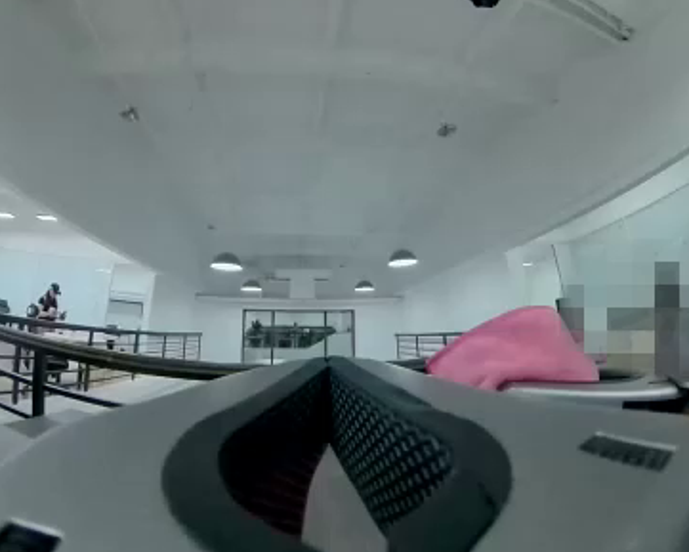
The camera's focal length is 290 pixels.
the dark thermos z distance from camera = Dark thermos not found.
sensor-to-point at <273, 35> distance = 1.95m.
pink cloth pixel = <510, 346>
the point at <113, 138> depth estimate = 2.70m.
